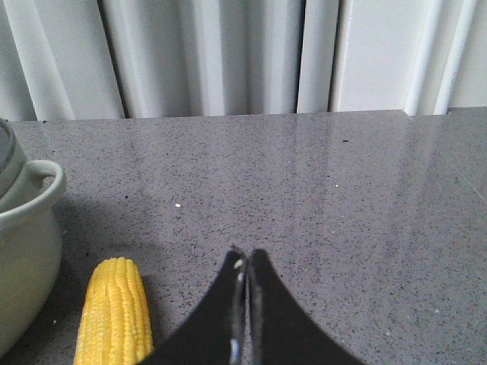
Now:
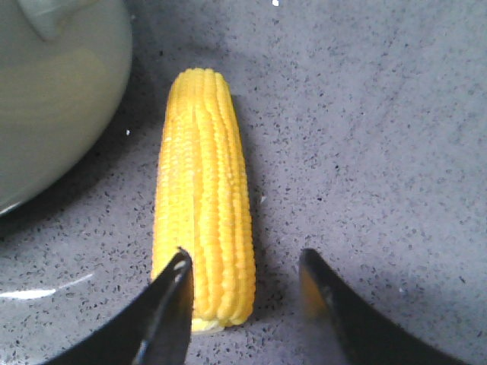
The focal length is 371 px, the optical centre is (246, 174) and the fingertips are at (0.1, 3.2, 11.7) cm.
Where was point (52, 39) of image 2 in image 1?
out of view
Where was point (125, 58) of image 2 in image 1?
[54, 262]
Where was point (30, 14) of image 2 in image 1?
out of view
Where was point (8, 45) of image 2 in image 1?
out of view
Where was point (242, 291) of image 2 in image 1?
out of view
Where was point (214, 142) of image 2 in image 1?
[122, 308]
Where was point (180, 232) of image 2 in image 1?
out of view
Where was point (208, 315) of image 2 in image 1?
out of view
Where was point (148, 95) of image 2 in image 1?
[74, 288]
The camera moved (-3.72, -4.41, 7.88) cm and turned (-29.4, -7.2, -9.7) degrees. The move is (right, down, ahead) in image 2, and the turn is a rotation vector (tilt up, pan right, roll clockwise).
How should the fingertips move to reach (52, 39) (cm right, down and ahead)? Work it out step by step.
Match in image 1: out of view, so can't triangulate
Depth ≈ 16.9 cm
Right of the camera = (x − centre x) × depth / focal length = (52 − 246) × 16.9 / 371 = -8.8 cm
Down from the camera = (y − centre y) × depth / focal length = (39 − 174) × 16.9 / 371 = -6.1 cm
From the fingertips = (right, down, depth) − fingertips = (-8.8, -6.1, 16.9) − (0.1, 3.2, 11.7) = (-8.9, -9.3, 5.2) cm
Would closing now pinch that exact spot? no
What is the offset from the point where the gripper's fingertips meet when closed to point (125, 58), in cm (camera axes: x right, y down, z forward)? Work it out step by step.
Match in image 1: (54, 262)
Lens distortion: small, but there's too little parallax to triangulate reliably
Depth ≈ 23.5 cm
Right of the camera = (x − centre x) × depth / focal length = (125 − 246) × 23.5 / 371 = -7.7 cm
Down from the camera = (y − centre y) × depth / focal length = (58 − 174) × 23.5 / 371 = -7.3 cm
From the fingertips = (right, down, depth) − fingertips = (-7.7, -7.3, 23.5) − (0.1, 3.2, 11.7) = (-7.8, -10.5, 11.8) cm
Would closing now pinch that exact spot? no
